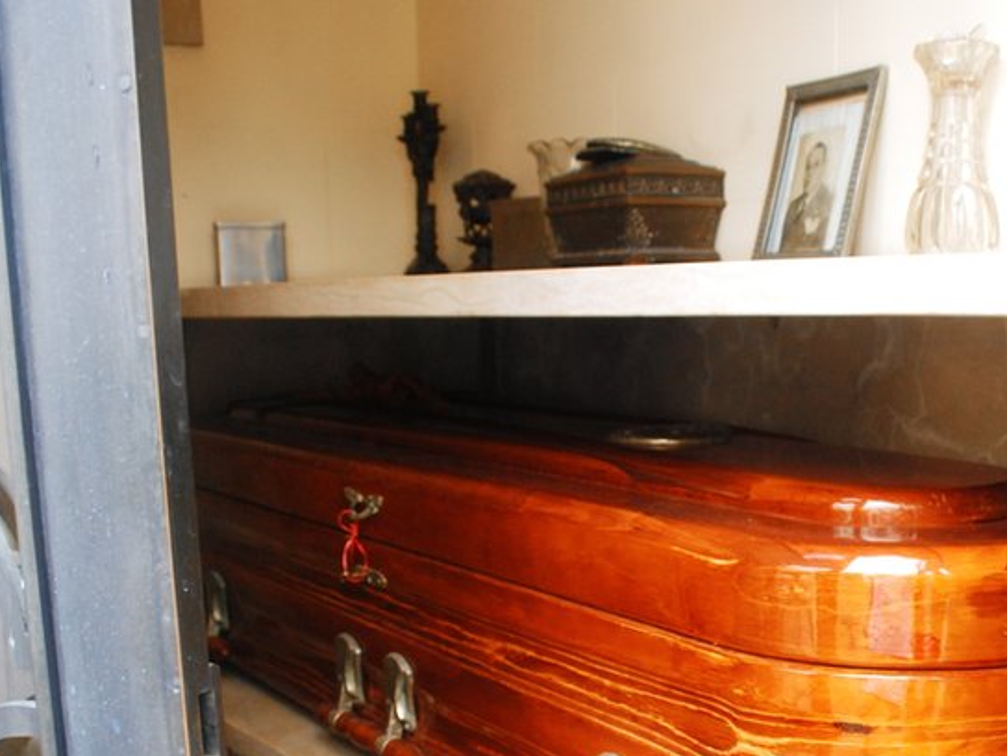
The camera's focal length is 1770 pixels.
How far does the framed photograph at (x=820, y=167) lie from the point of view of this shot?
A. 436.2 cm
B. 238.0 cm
B
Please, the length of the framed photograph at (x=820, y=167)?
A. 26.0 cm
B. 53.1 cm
A
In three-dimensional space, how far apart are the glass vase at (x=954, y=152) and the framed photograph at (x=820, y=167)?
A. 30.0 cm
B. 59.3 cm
A
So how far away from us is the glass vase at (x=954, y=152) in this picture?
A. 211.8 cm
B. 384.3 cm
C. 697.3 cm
A
